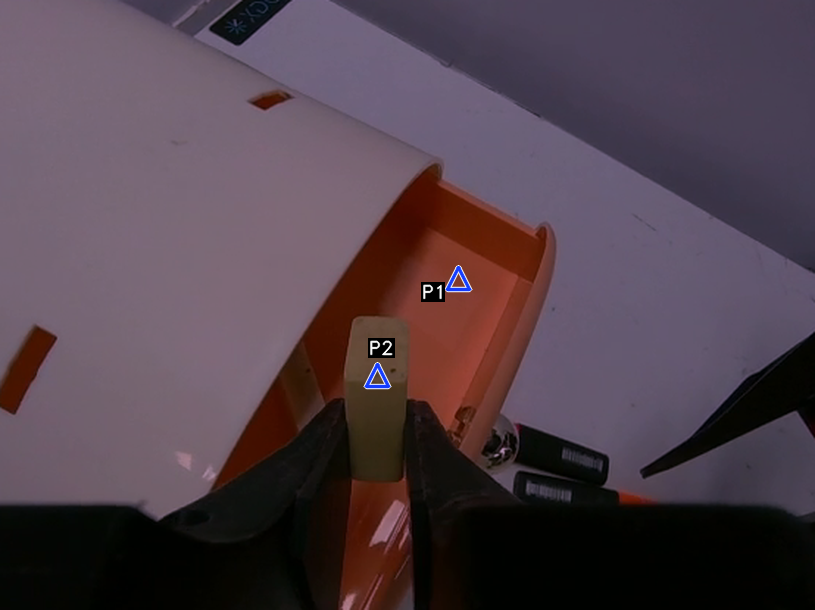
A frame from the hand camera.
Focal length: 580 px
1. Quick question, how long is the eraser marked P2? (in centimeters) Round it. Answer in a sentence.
The span of the eraser marked P2 along its longest direction is 4 cm.
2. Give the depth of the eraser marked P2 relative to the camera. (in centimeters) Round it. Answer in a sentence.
Looking through the camera, the eraser marked P2 is about 12 cm away.
